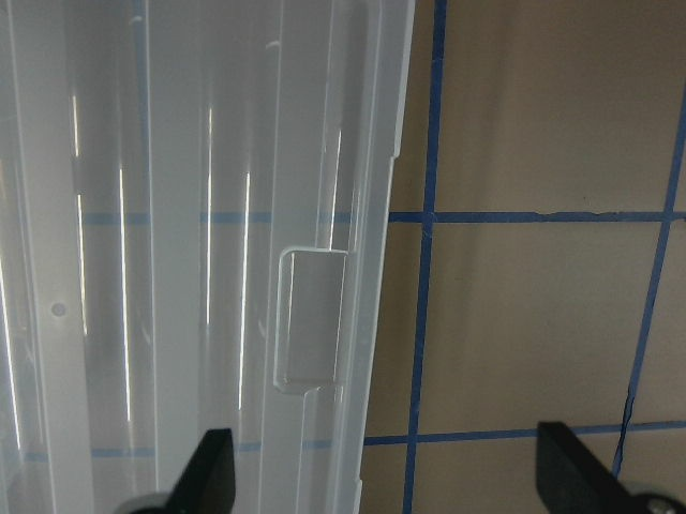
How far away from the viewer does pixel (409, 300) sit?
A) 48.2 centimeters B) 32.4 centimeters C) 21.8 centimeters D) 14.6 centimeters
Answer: A
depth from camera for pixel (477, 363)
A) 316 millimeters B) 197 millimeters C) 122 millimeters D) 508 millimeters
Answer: D
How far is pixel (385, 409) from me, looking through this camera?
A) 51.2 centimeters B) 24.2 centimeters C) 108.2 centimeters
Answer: A
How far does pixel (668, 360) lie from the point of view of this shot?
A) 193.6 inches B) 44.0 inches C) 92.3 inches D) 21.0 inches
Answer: D
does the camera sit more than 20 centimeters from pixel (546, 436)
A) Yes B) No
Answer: B
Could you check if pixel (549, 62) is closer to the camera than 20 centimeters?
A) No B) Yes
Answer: A
